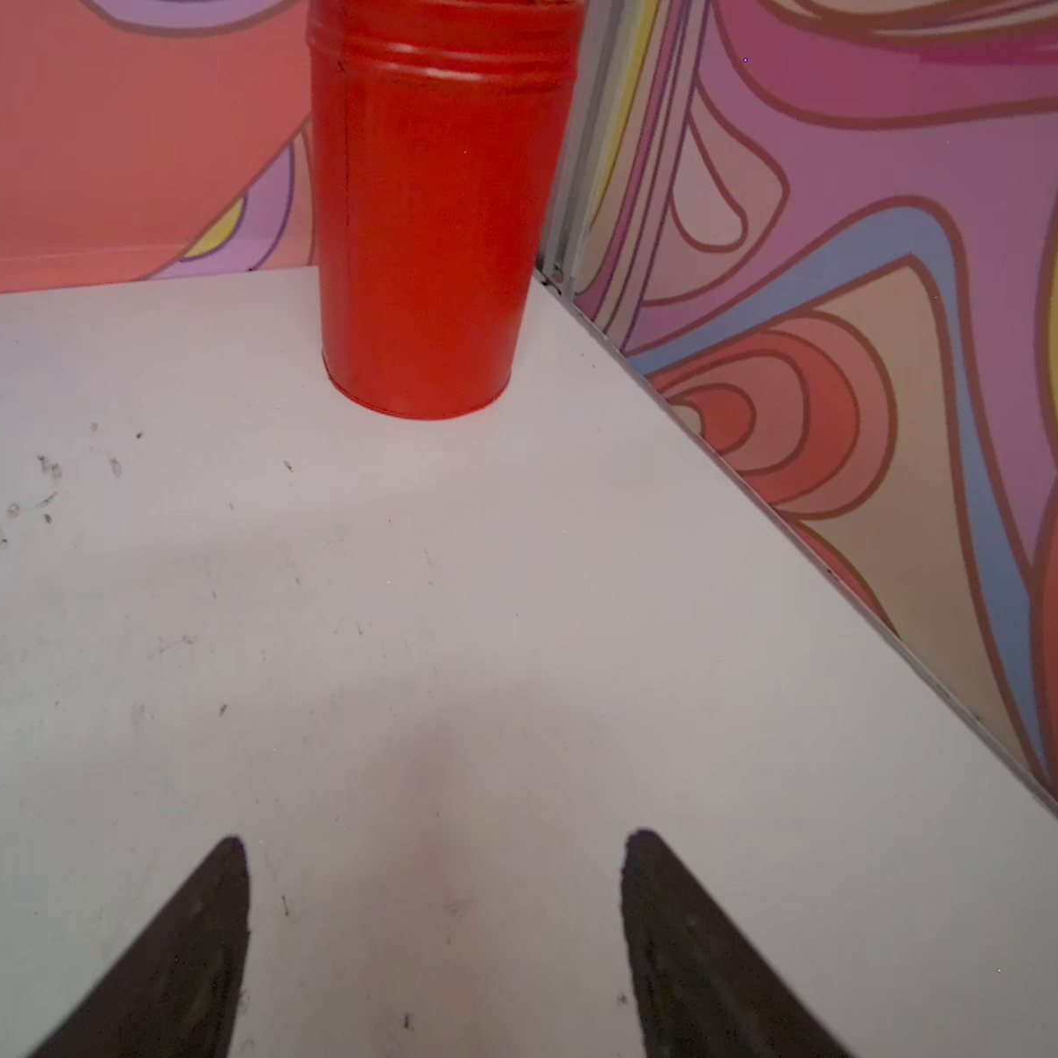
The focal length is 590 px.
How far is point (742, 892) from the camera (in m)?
0.177
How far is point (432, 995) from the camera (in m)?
0.153
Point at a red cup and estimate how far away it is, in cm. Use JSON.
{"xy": [444, 82], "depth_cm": 21.9}
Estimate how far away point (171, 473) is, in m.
0.267
